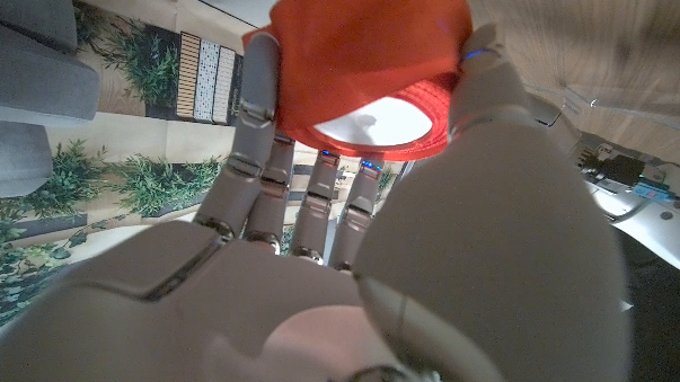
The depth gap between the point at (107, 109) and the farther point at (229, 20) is 6.1 cm.
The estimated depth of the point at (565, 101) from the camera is 48.8 cm.
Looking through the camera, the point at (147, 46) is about 36.9 cm away.
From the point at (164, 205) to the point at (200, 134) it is 14.8 cm.
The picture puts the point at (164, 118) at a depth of 42.1 cm.
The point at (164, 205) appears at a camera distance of 48.8 cm.
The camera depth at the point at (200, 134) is 47.4 cm.
